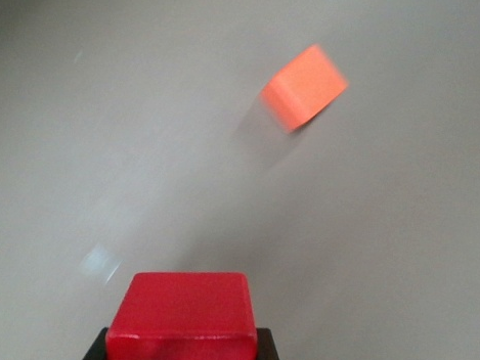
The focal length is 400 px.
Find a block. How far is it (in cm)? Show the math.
Location: (182, 331)
Opposite edges: (107, 356), (255, 356)
Size in pixels = 255 - 107 = 148 px
Physical size ≈ 4.9 cm
Depth = focal length * physical size / size in pixels = 400 * 4.9 / 148 = 13.2 cm
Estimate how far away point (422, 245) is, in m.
0.407
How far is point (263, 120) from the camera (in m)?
0.392
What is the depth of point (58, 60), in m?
0.370
